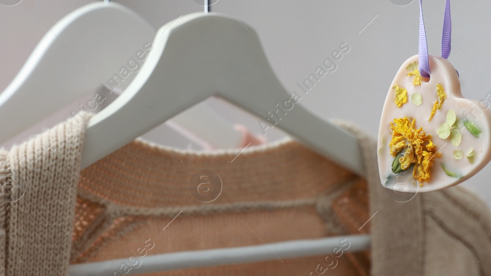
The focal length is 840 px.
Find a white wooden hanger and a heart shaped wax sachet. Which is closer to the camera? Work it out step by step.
White wooden hanger: at (198, 78), depth ~ 51.8 cm
Heart shaped wax sachet: at (432, 131), depth ~ 45.2 cm
Compare the depths: 45.2 < 51.8
Answer: heart shaped wax sachet
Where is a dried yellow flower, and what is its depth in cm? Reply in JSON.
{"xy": [413, 148], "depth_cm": 45.6}
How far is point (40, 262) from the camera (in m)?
0.474
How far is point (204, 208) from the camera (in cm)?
56.3
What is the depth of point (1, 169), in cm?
46.4
